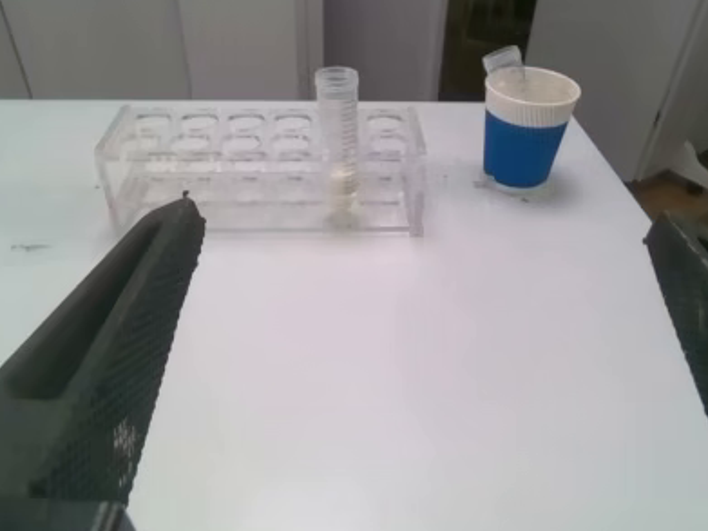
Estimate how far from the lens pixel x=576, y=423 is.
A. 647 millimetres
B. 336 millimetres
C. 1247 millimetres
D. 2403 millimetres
B

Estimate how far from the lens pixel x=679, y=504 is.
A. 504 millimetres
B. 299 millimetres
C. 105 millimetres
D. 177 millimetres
B

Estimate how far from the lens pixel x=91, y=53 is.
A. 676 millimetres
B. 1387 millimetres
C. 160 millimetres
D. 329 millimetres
B

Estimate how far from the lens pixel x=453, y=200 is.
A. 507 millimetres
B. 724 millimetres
A

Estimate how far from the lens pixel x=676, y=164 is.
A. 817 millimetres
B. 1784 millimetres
B

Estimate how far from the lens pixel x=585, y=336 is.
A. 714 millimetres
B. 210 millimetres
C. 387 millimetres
C

